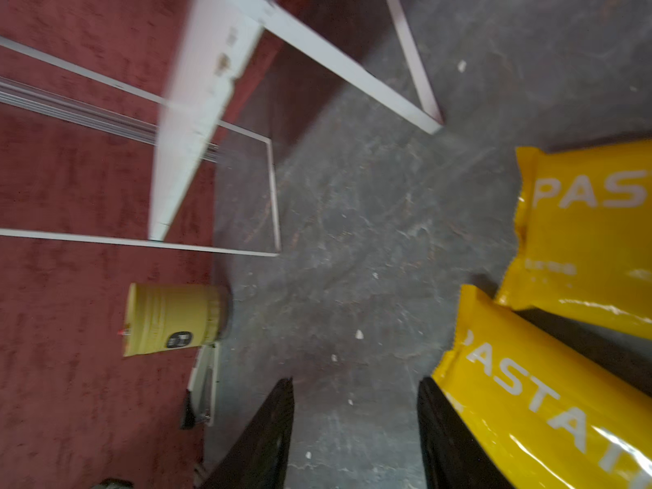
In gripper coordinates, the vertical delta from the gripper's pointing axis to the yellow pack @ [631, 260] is 2.6 cm up.
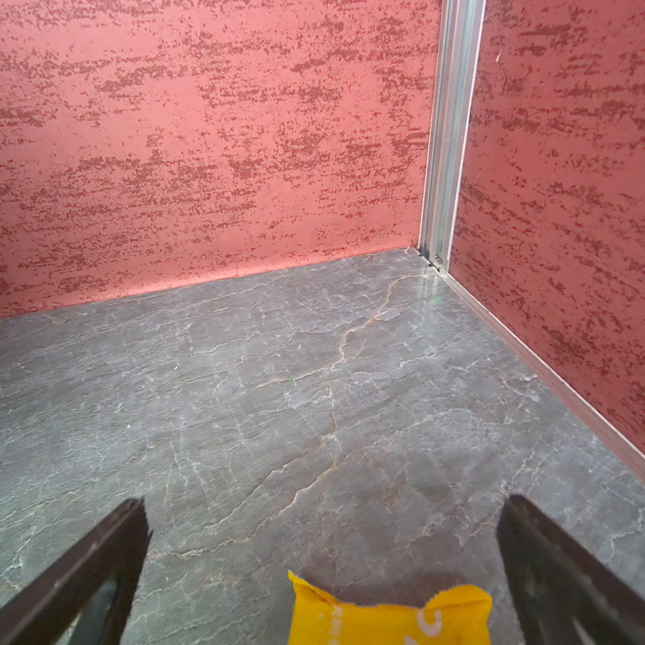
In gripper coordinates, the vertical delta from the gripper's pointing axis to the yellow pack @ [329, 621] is 9.6 cm down.
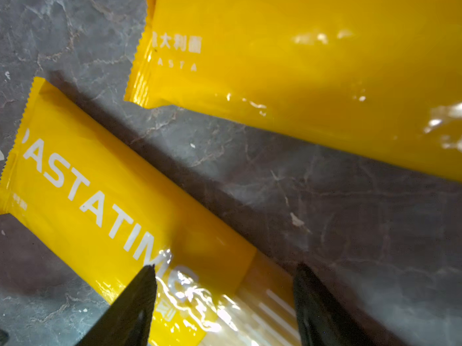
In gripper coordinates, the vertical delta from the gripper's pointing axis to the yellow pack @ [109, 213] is 1.3 cm up.
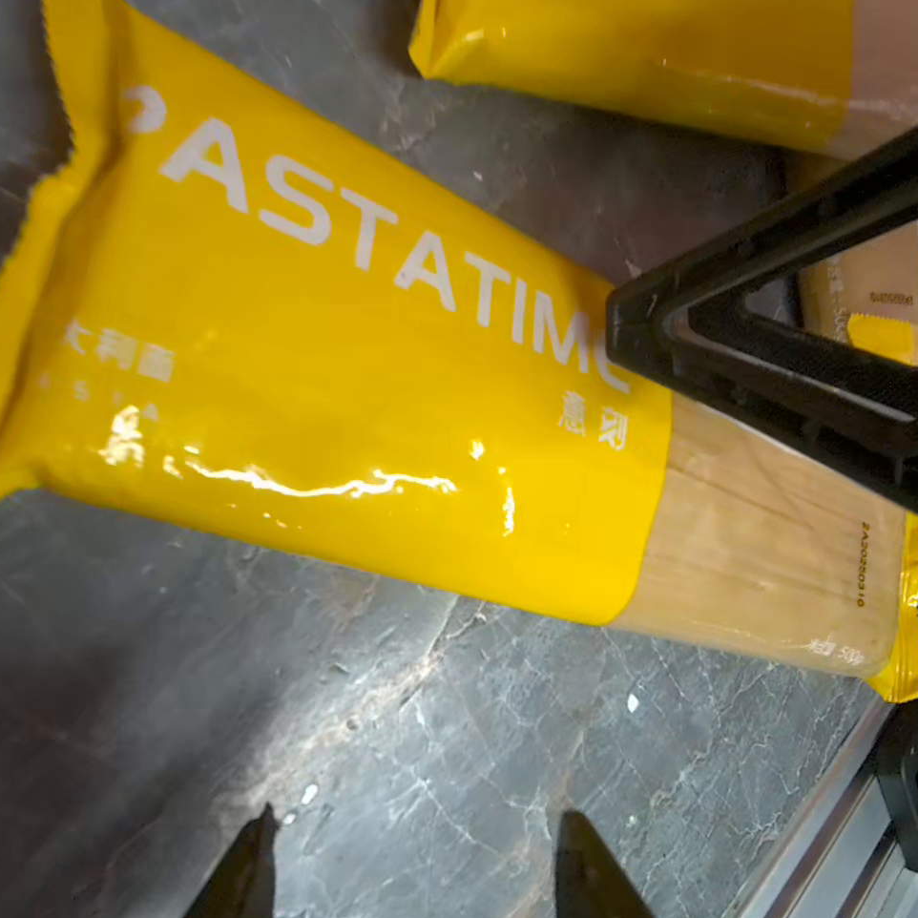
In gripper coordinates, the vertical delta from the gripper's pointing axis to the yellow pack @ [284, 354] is 5.5 cm up.
